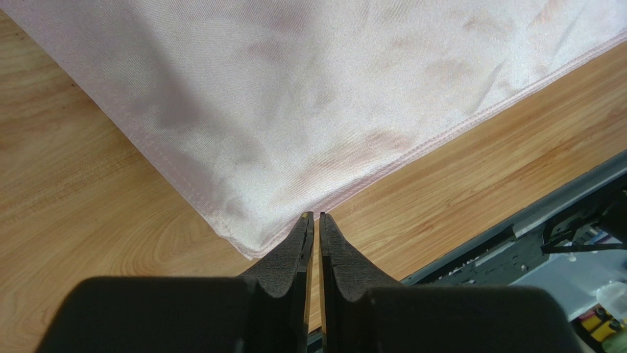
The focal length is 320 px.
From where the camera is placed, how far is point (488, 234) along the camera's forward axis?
33.3 cm

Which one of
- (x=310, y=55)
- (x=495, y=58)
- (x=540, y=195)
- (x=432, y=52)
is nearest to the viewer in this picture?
(x=310, y=55)

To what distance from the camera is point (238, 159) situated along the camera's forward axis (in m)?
0.16

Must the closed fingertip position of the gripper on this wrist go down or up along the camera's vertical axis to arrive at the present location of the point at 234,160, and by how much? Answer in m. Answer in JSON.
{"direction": "up", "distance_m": 0.029}

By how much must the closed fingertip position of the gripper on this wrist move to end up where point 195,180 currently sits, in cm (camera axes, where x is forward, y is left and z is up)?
(0.9, 6.0, 1.8)

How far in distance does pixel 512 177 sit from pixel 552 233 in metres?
0.15

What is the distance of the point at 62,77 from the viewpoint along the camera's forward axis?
11.7cm

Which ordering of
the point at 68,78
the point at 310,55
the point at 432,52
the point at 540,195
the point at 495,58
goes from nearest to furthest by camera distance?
1. the point at 68,78
2. the point at 310,55
3. the point at 432,52
4. the point at 495,58
5. the point at 540,195

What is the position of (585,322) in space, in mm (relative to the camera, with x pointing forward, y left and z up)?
(3172, -2692, -1442)

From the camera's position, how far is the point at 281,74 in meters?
0.15

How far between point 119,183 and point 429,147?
185 millimetres

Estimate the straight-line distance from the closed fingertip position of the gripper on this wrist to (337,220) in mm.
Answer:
77

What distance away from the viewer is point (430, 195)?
251 millimetres

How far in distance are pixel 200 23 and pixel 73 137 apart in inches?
2.75

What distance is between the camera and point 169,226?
17.2cm

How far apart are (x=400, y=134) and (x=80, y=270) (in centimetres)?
19.6

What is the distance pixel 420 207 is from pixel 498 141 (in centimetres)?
7.9

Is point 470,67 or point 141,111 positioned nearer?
point 141,111

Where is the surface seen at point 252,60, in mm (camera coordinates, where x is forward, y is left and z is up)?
(140, 29, 53)

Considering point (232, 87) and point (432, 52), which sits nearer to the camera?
point (232, 87)

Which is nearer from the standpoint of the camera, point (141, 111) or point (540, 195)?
point (141, 111)

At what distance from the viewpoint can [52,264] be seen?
6.20 inches

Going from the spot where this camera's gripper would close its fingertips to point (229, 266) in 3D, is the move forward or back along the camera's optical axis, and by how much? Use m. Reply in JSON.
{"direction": "forward", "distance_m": 0.058}

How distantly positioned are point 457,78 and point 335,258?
0.15 metres

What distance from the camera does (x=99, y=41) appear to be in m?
0.11

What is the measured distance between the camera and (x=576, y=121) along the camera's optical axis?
0.27 metres

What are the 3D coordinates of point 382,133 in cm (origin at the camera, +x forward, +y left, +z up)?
(19.4, -3.9, 2.8)
